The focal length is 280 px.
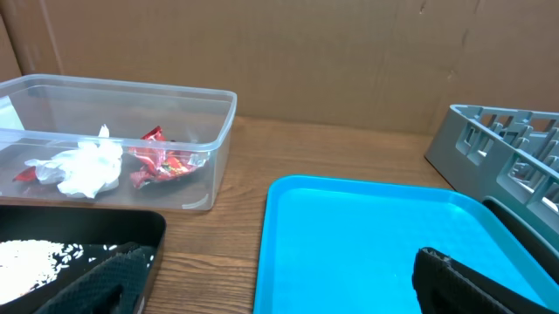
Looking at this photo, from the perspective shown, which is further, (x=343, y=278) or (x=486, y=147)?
(x=486, y=147)

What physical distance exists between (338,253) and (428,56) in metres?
0.449

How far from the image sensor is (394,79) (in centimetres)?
57.4

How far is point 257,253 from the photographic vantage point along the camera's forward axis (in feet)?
0.988

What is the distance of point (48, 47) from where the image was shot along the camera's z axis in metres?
0.558

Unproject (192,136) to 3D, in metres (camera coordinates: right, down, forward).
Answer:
(-0.142, -0.035, 0.459)

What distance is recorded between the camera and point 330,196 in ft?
1.285

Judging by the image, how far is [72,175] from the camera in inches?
12.34

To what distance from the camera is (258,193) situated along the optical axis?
1.278 feet

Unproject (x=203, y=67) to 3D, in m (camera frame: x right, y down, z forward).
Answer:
(-0.154, -0.181, 0.567)

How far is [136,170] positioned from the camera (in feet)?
1.013

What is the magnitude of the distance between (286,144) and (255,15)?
0.244 meters

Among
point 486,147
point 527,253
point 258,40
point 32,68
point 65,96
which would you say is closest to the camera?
point 527,253

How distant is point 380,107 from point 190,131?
0.391 m

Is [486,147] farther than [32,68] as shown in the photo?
No

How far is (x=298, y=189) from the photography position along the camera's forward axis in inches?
15.62

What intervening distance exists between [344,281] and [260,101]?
41.6 centimetres

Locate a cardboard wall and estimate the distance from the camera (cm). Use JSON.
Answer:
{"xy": [305, 52], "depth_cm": 55.0}
